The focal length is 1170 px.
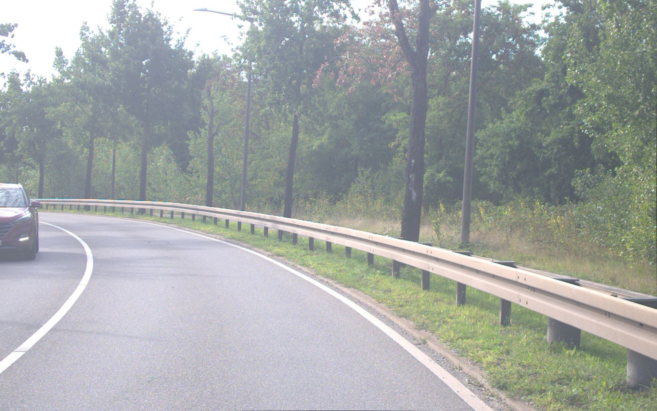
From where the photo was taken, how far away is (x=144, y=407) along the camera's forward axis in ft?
27.4

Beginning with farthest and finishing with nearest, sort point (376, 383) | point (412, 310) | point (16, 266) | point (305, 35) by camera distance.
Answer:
point (305, 35) > point (16, 266) > point (412, 310) > point (376, 383)

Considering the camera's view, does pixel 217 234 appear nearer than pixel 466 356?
No

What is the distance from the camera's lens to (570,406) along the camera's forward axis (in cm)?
755

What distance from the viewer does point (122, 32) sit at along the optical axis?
5382 centimetres

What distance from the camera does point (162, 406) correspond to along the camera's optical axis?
330 inches

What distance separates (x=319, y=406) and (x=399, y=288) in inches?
330

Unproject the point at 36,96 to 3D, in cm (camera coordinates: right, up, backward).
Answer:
(-1893, 683, -7658)

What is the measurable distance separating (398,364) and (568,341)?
4.89 feet

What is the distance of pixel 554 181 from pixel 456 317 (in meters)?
32.3

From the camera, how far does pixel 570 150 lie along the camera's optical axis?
4346 centimetres

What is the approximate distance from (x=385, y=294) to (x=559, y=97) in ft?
100

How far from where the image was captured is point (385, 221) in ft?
134

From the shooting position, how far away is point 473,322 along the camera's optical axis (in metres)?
12.3

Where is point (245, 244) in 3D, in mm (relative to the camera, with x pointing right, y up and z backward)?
(-2106, -1125, -30545)

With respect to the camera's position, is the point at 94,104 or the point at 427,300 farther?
the point at 94,104

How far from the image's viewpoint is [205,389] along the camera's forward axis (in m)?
8.97

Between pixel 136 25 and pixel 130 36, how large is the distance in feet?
4.49

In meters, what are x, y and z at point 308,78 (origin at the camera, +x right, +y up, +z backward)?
(-0.47, 3.17, -30.58)

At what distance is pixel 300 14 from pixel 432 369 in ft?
74.3

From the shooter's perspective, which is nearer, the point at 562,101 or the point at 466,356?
the point at 466,356

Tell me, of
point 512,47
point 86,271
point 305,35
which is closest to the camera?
point 86,271

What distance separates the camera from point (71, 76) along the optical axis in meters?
64.7
